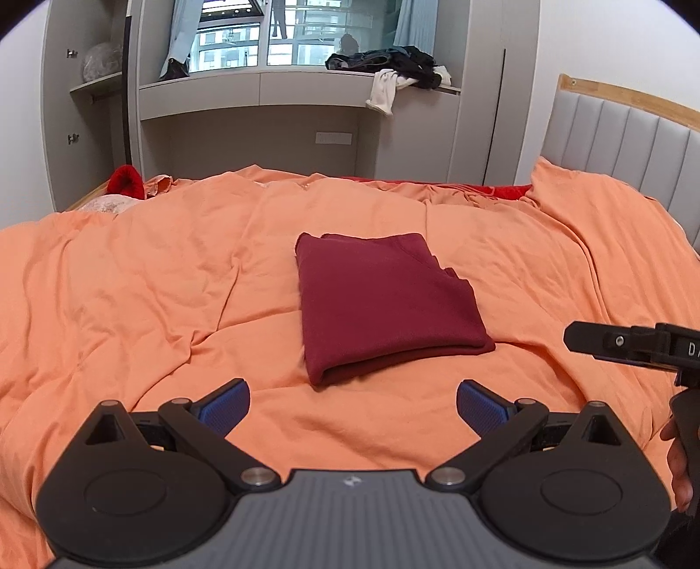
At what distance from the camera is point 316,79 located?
140.4 cm

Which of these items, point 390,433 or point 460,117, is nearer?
point 390,433

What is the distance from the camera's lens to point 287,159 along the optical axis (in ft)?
6.84

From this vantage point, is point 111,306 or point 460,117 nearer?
point 111,306

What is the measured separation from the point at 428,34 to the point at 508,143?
96.2cm

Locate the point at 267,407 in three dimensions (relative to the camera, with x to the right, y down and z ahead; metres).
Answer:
(-0.079, 0.092, 0.275)

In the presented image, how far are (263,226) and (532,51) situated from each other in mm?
2127

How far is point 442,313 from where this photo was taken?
1.165ft

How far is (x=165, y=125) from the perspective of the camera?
5.235 feet

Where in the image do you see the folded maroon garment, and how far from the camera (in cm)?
(385,302), 37.3 cm

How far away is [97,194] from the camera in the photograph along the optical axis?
836 mm

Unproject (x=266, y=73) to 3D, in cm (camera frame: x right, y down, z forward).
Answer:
(-45.9, -119.4, 133.2)

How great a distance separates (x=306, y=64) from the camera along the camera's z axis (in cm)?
191.1

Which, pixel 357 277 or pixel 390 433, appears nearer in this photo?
pixel 390 433

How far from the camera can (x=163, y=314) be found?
0.39 metres

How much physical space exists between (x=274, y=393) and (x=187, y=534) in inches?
10.13

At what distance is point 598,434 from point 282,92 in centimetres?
182.3

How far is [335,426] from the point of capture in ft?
0.84
